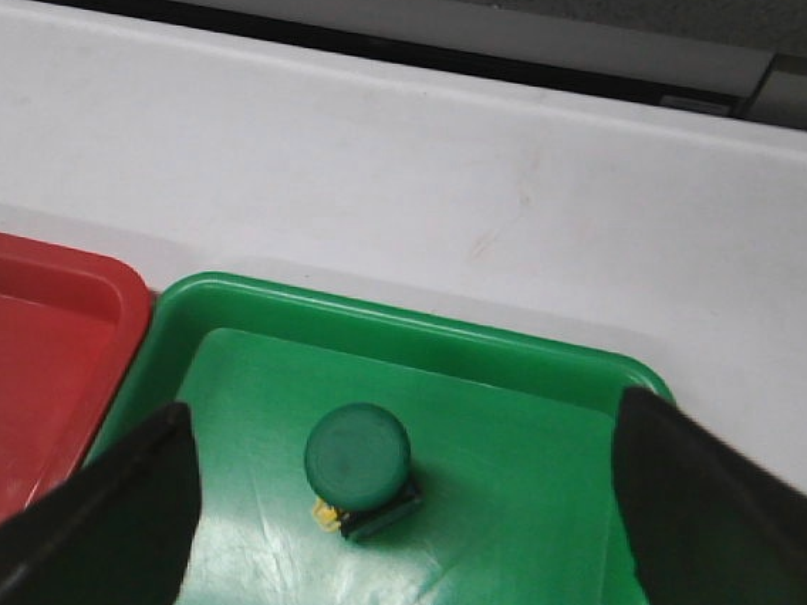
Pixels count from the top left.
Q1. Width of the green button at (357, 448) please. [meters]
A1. The green button at (357, 448): about 0.036 meters.

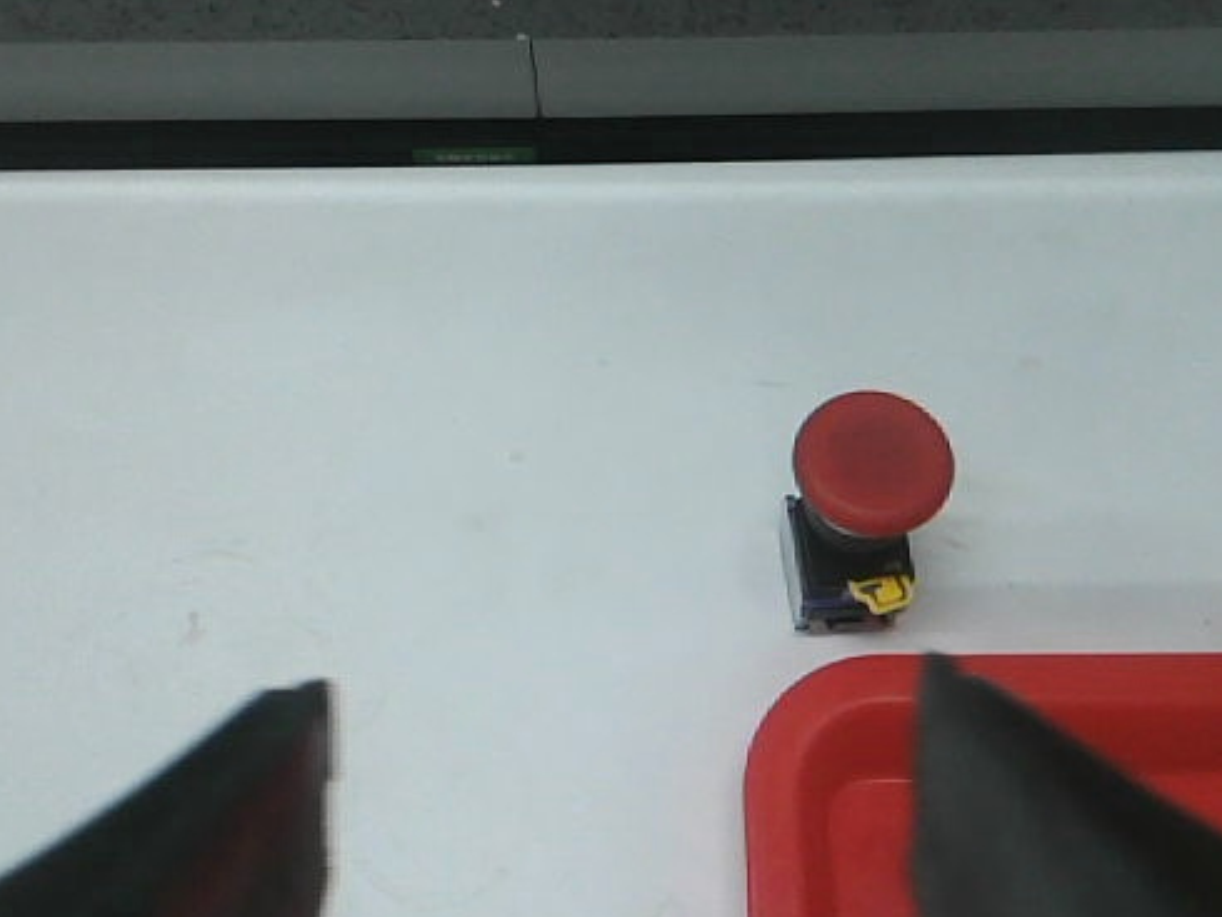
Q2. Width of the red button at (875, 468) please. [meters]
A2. The red button at (875, 468): about 0.036 meters.

